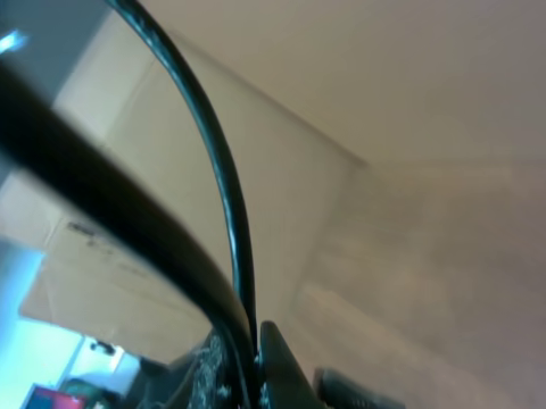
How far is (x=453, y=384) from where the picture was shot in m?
0.60

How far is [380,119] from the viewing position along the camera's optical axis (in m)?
0.80

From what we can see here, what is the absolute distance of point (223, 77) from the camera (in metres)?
1.02

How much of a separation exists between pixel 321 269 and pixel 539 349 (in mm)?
587

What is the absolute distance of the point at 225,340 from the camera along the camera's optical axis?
7.3cm

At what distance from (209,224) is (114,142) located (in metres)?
0.33

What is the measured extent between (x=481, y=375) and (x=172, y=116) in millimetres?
867

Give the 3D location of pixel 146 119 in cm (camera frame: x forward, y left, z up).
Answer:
(95.3, 33.4, 22.3)

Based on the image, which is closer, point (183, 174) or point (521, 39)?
point (521, 39)

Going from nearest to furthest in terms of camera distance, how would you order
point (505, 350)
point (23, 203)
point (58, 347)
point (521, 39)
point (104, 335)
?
1. point (521, 39)
2. point (505, 350)
3. point (23, 203)
4. point (104, 335)
5. point (58, 347)

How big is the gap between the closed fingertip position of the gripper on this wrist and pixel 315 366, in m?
0.87

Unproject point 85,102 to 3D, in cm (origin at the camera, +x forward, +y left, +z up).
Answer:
(90.5, 47.3, 25.7)

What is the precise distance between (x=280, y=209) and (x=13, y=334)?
3.35m

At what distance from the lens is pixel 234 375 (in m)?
0.07

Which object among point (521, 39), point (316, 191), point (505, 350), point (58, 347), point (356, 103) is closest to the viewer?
point (521, 39)

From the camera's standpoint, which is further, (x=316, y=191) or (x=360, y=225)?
(x=316, y=191)

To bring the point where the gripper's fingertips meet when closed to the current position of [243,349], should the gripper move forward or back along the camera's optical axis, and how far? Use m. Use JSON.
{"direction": "back", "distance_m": 0.021}

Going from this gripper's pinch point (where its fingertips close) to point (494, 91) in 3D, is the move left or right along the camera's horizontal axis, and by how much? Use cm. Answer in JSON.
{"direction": "right", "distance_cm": 31.8}

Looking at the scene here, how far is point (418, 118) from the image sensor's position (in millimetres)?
713

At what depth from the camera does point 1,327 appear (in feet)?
10.39

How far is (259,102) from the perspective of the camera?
107.6 centimetres

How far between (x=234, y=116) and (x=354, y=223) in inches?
17.80

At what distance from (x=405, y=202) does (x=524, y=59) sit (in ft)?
1.58

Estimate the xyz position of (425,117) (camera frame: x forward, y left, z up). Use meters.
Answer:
(0.695, -0.283, 0.161)

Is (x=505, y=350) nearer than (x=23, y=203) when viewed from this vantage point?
Yes

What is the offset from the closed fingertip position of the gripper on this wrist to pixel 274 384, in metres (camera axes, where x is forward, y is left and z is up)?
(-0.032, -0.005, 0.004)

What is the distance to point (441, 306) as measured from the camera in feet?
2.24
